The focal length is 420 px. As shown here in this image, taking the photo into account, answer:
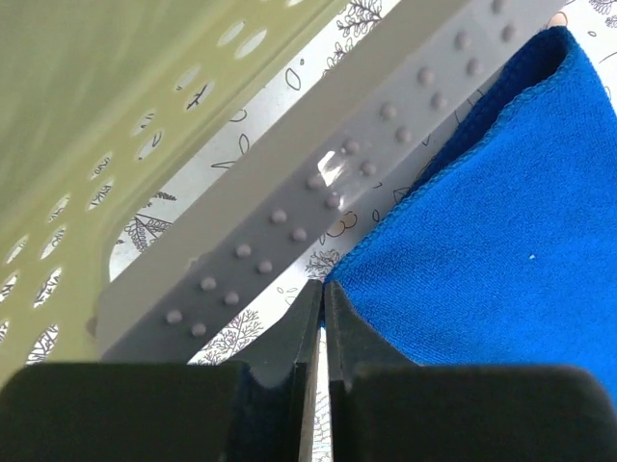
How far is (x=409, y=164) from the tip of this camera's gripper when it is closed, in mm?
59

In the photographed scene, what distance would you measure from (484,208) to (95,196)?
150mm

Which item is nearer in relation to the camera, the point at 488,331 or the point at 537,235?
the point at 537,235

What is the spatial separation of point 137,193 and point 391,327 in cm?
13.7

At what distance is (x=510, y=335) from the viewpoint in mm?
230

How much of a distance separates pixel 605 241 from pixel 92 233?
0.823ft

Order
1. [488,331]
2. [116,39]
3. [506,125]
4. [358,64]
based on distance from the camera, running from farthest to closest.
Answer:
[488,331], [506,125], [116,39], [358,64]

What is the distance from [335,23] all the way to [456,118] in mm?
62

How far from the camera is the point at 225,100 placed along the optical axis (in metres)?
0.079

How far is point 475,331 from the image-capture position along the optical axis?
21.4 cm

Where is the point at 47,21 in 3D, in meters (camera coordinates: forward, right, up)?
(0.101, -0.062, 0.050)

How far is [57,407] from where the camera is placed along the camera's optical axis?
0.108 feet

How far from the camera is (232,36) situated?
0.314 ft

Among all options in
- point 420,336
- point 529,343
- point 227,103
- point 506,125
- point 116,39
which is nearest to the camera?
point 227,103

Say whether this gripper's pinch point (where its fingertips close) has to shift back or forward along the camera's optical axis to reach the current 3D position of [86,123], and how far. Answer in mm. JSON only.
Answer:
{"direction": "back", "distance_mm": 36}

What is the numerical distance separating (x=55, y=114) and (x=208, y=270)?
8.5 cm

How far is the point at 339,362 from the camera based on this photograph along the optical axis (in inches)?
3.04

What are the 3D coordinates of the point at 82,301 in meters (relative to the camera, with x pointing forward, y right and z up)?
(0.067, -0.036, -0.011)

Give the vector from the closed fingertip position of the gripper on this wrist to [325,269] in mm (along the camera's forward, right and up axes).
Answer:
(21, 2, 5)

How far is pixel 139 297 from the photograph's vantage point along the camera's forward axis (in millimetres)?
56

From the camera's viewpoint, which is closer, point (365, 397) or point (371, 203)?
point (365, 397)

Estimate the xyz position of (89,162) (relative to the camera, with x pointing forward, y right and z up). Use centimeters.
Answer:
(10.9, -5.6, 1.8)

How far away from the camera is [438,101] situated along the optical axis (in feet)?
0.177

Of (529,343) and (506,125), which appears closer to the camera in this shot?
(506,125)

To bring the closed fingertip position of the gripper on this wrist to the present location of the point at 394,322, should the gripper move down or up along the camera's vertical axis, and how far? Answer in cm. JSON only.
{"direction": "down", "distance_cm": 2.1}

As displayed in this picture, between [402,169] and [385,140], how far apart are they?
11.1cm

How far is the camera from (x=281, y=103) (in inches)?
5.14
